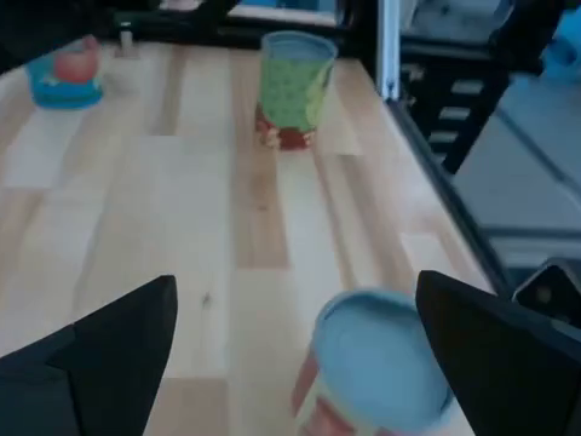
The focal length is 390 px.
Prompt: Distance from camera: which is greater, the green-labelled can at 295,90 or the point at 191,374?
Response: The green-labelled can at 295,90

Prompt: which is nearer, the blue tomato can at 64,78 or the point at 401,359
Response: The point at 401,359

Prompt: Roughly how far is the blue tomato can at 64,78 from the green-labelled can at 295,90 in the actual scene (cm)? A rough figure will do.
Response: Approximately 21 cm

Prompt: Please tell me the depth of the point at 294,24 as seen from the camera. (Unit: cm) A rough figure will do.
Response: Approximately 57 cm

